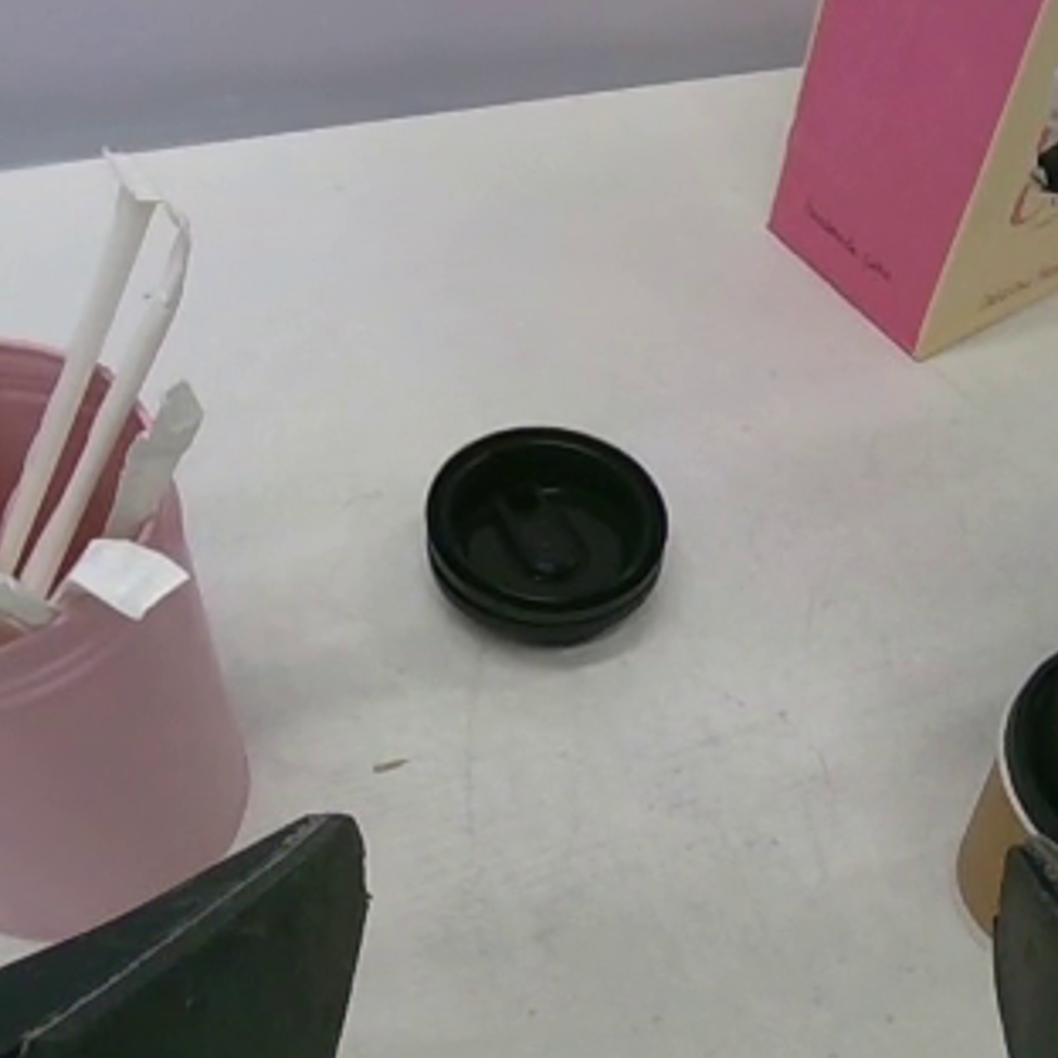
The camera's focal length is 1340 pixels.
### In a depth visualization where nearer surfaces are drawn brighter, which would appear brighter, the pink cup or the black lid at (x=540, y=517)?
the pink cup

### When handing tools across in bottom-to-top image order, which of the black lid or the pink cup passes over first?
the pink cup

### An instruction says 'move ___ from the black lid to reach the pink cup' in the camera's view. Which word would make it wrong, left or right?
right

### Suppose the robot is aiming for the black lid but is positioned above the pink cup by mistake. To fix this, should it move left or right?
right

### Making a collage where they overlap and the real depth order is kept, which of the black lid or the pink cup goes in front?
the pink cup

